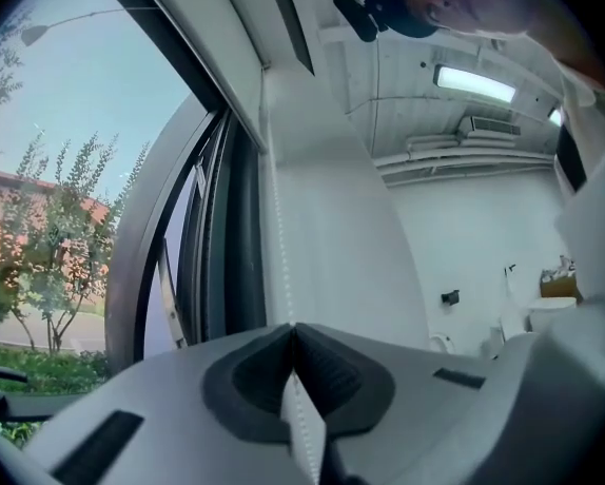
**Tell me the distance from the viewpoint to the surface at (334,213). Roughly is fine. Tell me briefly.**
Seen from the camera, the surface at (334,213) lies at a depth of 0.25 m.

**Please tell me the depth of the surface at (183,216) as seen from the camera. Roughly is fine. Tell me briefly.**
The z-distance from the camera to the surface at (183,216) is 0.29 m.

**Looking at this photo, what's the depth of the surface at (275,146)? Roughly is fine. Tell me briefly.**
Seen from the camera, the surface at (275,146) lies at a depth of 0.35 m.

